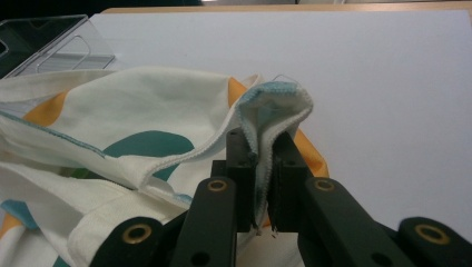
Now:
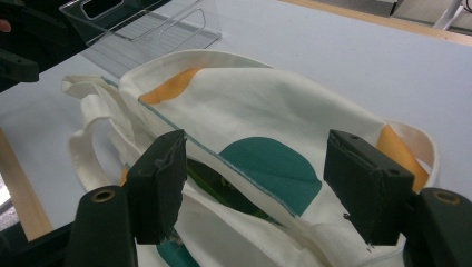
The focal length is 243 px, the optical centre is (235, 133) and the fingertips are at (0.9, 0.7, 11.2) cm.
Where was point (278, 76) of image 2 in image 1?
[139, 70]
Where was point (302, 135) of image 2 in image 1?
[178, 117]
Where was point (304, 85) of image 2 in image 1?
[162, 71]
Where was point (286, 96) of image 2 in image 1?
[151, 86]
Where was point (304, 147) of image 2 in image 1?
[182, 128]
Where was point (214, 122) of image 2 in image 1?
[96, 134]
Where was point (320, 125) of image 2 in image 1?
[188, 101]
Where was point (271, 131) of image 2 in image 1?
[150, 124]
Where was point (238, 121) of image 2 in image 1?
[119, 125]
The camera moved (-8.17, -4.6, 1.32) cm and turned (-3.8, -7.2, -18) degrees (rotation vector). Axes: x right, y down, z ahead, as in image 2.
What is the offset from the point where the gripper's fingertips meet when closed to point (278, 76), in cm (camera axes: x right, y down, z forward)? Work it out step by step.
In image 1: (139, 70)
Lens distortion: small
Without the rotation = (139, 70) rotated by (3.8, 7.2, 18) degrees = (197, 33)
Disparity in x = 197 - 278 = -81 px
Pixels from centre = 197 - 235 = -38 px
Depth = (focal length * move right - pixels from centre * move ahead) / disparity = (243 * (-8.17) - (-38) * 1.32) / (-81) = (-1985.31 - (-50.16)) / (-81) = -1935.15 / (-81) = 23.9 cm
Right of the camera = (x - centre x) * depth / focal length = (278 - 235) * 23.9 / 243 = 4.2 cm
Down from the camera = (y - centre y) * depth / focal length = (76 - 133) * 23.9 / 243 = -5.6 cm
Offset = (right, down, depth) - fingertips = (4.2, -5.6, 23.9) - (0.9, 0.7, 11.2) = (3.3, -6.3, 12.7) cm
Would closing now pinch that exact spot? no
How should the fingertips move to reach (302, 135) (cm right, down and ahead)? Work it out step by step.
In image 1: (178, 117)
Lens distortion: small
Without the rotation = (178, 117) rotated by (3.8, 7.2, 18) degrees = (219, 89)
Disparity in x = 219 - 302 = -83 px
Pixels from centre = 219 - 235 = -16 px
Depth = (focal length * move right - pixels from centre * move ahead) / disparity = (243 * (-8.17) - (-16) * 1.32) / (-83) = (-1985.31 - (-21.12)) / (-83) = -1964.19 / (-83) = 23.7 cm
Right of the camera = (x - centre x) * depth / focal length = (302 - 235) * 23.7 / 243 = 6.5 cm
Down from the camera = (y - centre y) * depth / focal length = (135 - 133) * 23.7 / 243 = 0.2 cm
Offset = (right, down, depth) - fingertips = (6.5, 0.2, 23.7) - (0.9, 0.7, 11.2) = (5.6, -0.5, 12.5) cm
Would closing now pinch that exact spot? no
